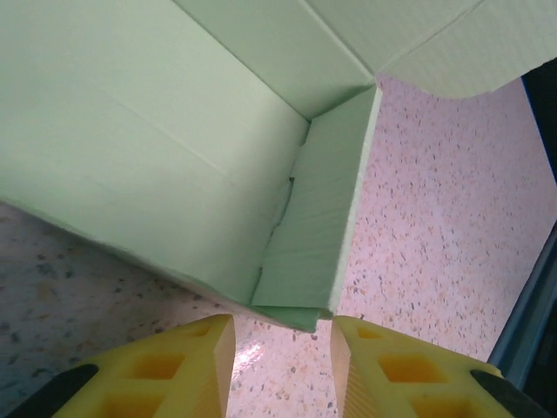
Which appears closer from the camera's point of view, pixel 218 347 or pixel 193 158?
pixel 218 347

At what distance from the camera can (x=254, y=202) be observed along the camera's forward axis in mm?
144

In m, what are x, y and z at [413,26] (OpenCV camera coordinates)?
(0.050, -0.067, 0.123)

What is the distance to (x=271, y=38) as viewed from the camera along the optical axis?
14.0cm

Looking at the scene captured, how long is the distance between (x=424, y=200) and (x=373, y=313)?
97 mm

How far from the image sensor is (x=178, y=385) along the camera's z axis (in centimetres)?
5.8

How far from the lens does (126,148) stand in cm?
11.5

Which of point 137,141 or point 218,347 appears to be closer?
point 218,347

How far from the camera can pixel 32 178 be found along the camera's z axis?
0.10m

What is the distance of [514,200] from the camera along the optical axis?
354 millimetres

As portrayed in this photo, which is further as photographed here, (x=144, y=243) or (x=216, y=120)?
(x=216, y=120)

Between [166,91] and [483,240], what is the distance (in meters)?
0.28

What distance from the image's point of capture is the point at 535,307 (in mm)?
325

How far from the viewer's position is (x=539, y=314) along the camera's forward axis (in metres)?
0.33

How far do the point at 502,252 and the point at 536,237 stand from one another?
111 millimetres

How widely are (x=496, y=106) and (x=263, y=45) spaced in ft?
1.14

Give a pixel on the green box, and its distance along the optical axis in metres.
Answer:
(157, 131), 0.122 metres

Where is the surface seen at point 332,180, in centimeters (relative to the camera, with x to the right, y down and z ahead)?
(2.1, -1.1, 13.2)
